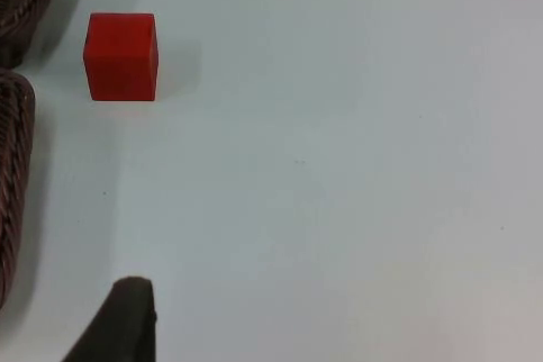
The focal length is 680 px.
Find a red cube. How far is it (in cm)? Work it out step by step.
Pixel: (120, 55)
Edge pixels: (120, 14), (120, 100)
Size in the image = 100 − 14 = 86 px
True size ≈ 6.6 cm
Distance from the camera = focal length × true size ÷ size in the image = 680 × 6.6 ÷ 86 = 52.2 cm
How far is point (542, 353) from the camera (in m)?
0.390
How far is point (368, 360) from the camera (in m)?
0.392
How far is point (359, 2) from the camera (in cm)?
59.3
